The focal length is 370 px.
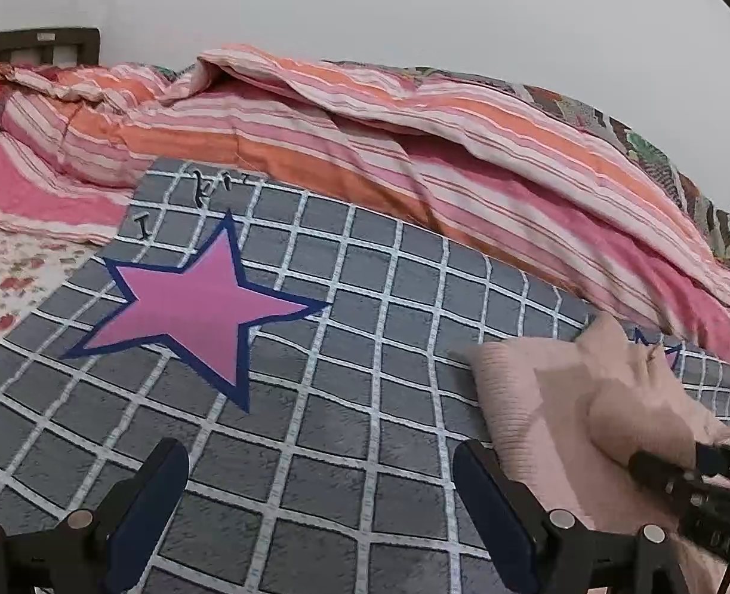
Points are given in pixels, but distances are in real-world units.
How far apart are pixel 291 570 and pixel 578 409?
8.89 inches

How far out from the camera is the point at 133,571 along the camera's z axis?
0.169 ft

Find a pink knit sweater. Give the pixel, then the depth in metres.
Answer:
(524, 407), 0.214 metres

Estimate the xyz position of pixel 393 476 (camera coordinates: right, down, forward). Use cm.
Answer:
(1.6, 8.8, 16.8)

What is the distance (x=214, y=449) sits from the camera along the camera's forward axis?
154 millimetres

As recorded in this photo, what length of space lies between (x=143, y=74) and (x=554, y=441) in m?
0.64

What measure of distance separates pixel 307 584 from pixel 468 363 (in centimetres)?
20.6

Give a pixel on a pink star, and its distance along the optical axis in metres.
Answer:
[202,311], 0.238 metres

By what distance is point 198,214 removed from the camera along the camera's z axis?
298 mm

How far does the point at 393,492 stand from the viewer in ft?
0.52

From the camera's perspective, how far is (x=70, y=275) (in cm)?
23.1

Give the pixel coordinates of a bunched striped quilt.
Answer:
(387, 138)

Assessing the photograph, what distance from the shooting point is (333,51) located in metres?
0.51

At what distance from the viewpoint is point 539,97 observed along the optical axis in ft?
1.32

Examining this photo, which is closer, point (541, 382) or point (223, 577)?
point (223, 577)

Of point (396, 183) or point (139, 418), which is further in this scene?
point (396, 183)

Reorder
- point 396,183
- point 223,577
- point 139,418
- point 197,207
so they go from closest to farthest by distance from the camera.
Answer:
point 223,577
point 139,418
point 197,207
point 396,183

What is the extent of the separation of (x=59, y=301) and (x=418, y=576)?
0.951ft

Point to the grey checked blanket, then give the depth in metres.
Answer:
(327,526), 0.135 metres

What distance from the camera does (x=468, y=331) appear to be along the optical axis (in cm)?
29.0

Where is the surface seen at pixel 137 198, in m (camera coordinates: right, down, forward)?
(-0.213, -0.102, 0.296)
